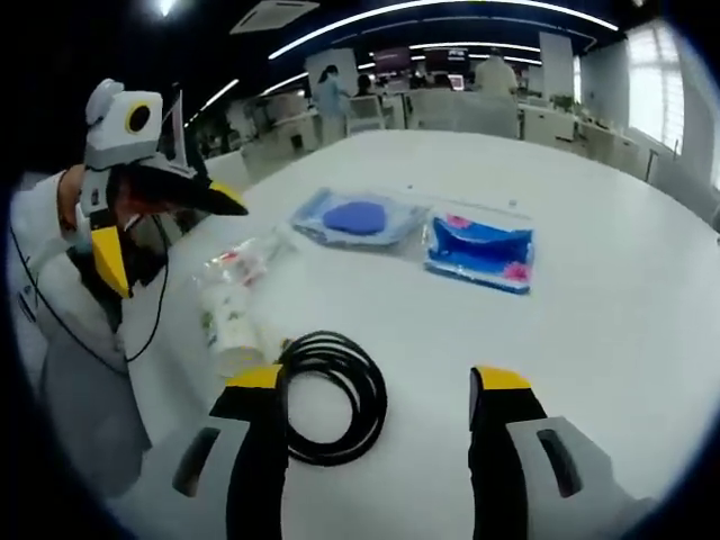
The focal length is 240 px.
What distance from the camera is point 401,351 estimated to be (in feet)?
0.662

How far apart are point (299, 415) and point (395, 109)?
3748 mm

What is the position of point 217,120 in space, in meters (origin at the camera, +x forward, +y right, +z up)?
(3.634, -3.359, 3.073)

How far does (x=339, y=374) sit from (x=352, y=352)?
24mm

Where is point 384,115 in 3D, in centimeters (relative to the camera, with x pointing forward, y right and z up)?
(255.9, 13.9, 184.2)

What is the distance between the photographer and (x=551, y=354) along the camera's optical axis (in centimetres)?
16.2

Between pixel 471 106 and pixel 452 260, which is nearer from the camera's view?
pixel 452 260

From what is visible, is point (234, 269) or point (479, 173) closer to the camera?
point (234, 269)

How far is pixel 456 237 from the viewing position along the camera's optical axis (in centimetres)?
27.3

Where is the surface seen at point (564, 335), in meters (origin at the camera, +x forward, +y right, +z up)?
(0.170, 0.189, -0.072)

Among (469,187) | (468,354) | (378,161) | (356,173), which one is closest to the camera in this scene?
(468,354)

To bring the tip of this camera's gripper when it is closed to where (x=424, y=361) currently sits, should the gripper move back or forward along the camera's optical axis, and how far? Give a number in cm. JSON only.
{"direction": "forward", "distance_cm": 6.3}

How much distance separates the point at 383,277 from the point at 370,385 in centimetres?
13.2

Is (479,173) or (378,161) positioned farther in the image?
(378,161)

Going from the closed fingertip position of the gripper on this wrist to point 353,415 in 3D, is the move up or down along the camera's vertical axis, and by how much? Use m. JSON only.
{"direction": "down", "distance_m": 0.066}

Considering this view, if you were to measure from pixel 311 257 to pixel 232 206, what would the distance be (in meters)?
0.154

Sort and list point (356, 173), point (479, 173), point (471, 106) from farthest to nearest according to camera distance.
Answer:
point (471, 106)
point (356, 173)
point (479, 173)

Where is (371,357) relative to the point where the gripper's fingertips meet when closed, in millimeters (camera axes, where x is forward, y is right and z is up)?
(74, -12, -29)

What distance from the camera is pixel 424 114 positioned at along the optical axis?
989mm

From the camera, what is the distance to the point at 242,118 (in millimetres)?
4001

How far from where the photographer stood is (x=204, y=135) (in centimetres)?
355.9

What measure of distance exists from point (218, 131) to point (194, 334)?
18.202 feet

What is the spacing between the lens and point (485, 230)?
297 mm

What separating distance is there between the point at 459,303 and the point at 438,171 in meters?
0.368

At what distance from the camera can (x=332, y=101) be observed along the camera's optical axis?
2.974m

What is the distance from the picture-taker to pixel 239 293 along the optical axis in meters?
0.223

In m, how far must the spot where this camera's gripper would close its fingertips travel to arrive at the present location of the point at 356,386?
0.073
